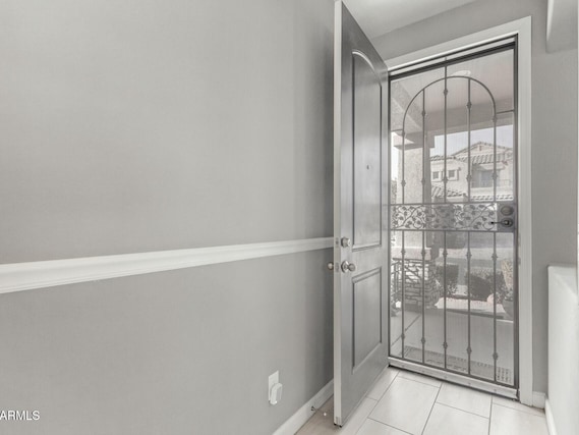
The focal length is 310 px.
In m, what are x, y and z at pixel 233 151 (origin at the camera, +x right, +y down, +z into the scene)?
(-0.23, -0.27, 1.28)

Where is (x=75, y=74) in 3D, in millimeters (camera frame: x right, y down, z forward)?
(-551, -368, 808)

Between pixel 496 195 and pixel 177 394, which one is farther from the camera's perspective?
pixel 496 195

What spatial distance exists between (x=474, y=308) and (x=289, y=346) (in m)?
1.34

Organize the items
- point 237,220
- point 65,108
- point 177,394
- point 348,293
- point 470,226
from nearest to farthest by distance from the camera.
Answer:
1. point 65,108
2. point 177,394
3. point 237,220
4. point 348,293
5. point 470,226

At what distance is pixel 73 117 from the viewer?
80 cm

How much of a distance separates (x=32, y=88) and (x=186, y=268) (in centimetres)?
64

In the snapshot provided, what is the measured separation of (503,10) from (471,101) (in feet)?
1.82

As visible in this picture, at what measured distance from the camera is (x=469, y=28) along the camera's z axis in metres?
2.08

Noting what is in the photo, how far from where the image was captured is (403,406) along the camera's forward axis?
184cm

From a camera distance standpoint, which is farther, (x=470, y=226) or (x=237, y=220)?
(x=470, y=226)

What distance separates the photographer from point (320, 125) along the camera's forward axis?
1.87 metres

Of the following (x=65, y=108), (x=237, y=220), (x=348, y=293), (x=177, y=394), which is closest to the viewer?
(x=65, y=108)

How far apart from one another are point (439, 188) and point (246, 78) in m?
1.57

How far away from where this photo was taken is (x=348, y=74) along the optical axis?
1740 mm

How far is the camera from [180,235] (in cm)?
107

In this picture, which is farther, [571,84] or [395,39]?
[395,39]

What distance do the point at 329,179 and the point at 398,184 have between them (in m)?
0.72

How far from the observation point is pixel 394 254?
7.92ft

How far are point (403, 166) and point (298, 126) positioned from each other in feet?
3.53

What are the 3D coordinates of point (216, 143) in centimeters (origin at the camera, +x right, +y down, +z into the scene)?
(-28, -29, 120)

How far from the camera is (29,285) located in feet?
2.37

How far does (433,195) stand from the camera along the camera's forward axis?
7.30 ft
